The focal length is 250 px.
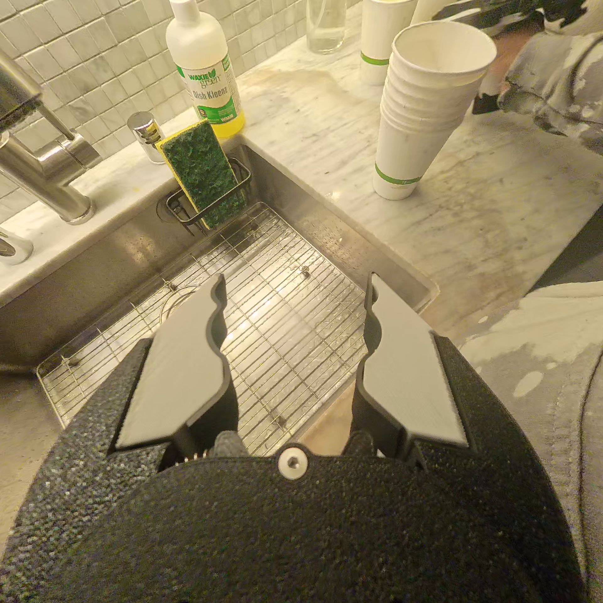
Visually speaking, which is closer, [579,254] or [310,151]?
[310,151]

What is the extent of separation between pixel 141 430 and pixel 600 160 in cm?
63.1

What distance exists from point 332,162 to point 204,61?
0.217 meters

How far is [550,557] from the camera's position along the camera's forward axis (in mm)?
43

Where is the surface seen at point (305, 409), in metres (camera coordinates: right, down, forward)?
(0.007, 0.188, 0.442)

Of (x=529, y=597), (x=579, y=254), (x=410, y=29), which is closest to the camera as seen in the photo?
(x=529, y=597)

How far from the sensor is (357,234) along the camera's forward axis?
392mm

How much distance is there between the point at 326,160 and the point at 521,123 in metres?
0.320

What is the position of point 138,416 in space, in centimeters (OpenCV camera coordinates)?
(-4.1, 2.9, 6.4)

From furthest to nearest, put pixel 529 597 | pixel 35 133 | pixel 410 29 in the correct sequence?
1. pixel 35 133
2. pixel 410 29
3. pixel 529 597

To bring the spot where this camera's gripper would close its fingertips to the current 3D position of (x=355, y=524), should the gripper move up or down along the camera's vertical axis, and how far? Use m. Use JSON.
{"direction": "down", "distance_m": 0.053}

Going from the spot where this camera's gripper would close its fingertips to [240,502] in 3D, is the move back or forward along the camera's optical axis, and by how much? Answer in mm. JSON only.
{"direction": "back", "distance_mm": 106}

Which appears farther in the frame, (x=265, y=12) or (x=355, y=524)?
(x=265, y=12)

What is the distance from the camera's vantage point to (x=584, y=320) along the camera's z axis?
16.6 centimetres

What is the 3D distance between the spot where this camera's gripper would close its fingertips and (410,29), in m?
0.290

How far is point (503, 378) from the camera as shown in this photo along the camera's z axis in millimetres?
184

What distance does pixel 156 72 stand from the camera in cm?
40.8

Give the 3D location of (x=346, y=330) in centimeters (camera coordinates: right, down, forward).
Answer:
(8.6, 5.6, 48.7)

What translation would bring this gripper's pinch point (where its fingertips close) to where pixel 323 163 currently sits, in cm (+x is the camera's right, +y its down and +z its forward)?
(3.6, -20.9, 25.7)

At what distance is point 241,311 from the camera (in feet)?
1.675

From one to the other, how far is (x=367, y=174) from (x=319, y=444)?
1.260 ft

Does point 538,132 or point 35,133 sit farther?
point 538,132

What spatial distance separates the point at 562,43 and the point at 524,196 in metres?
0.164

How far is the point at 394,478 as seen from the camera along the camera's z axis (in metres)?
0.050

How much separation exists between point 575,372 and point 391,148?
279 millimetres

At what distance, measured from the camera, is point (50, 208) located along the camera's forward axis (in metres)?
0.366

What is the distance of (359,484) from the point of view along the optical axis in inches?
1.92
